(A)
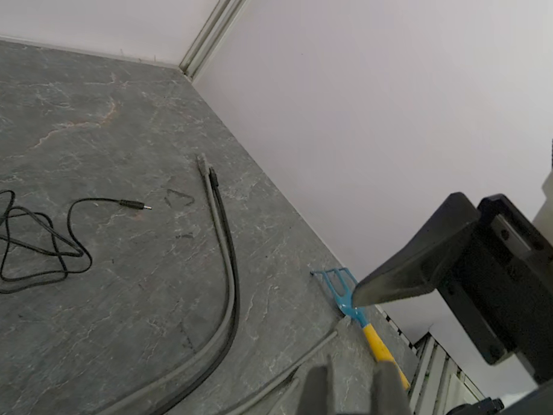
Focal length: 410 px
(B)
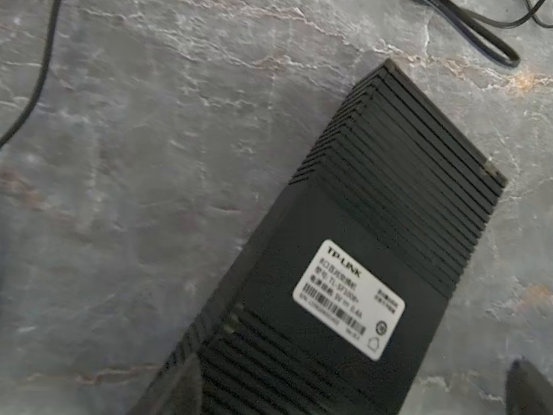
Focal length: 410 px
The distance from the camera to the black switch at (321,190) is 12.8 centimetres.
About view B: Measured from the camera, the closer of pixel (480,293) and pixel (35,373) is pixel (35,373).
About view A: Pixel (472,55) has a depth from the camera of 64.4 centimetres.
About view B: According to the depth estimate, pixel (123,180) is 13.8 centimetres from the camera.
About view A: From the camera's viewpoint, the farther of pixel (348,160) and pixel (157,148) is pixel (348,160).
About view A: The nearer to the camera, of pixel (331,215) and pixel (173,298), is pixel (173,298).
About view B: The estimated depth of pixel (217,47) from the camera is 14.6 centimetres.
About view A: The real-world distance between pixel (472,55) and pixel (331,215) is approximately 38.9 centimetres.
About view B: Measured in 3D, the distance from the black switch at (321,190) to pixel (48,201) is 8.0 centimetres.
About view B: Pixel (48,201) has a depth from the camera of 13.2 centimetres.
